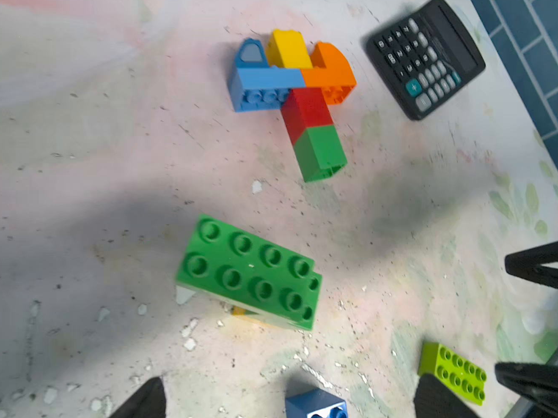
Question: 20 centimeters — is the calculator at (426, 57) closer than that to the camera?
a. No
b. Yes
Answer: a

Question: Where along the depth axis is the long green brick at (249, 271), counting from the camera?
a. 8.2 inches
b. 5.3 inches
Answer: b

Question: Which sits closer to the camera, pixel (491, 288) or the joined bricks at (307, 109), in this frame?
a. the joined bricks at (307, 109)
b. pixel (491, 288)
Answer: a

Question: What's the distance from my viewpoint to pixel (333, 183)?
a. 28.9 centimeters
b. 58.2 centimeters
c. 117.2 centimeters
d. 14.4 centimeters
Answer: a

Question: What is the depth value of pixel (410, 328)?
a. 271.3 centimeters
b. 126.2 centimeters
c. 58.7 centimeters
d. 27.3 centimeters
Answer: d

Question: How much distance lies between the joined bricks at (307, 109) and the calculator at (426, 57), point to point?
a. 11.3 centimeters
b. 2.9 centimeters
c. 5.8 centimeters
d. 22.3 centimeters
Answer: d

